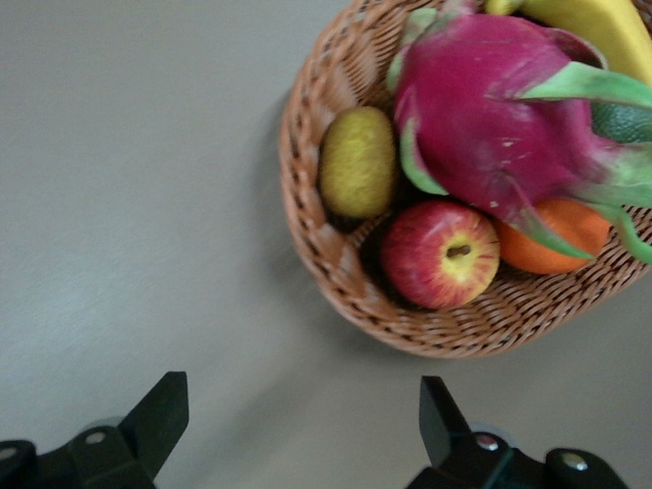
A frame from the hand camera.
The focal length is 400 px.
- width (the apple): 7.0 cm
- the apple distance from viewpoint: 23.6 cm
